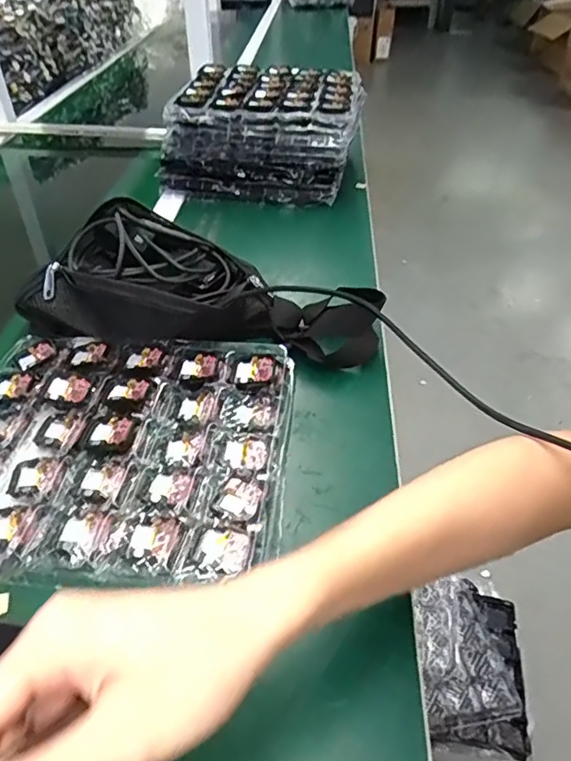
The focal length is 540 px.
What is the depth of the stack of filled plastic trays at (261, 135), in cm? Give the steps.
Edges: (164, 135), (355, 135)
True size ~ 32.5 cm
Size in the image = 355 - 164 = 191 px
Distance from the camera = focal length * true size / size in the image = 540 * 32.5 / 191 = 91.9 cm
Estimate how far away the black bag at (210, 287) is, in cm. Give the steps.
Edges: (16, 298), (378, 340)
True size ~ 38.4 cm
Size in the image = sqrt((378 - 16)**2 + (340 - 298)**2) = 364 px
Distance from the camera = focal length * true size / size in the image = 540 * 38.4 / 364 = 57.0 cm
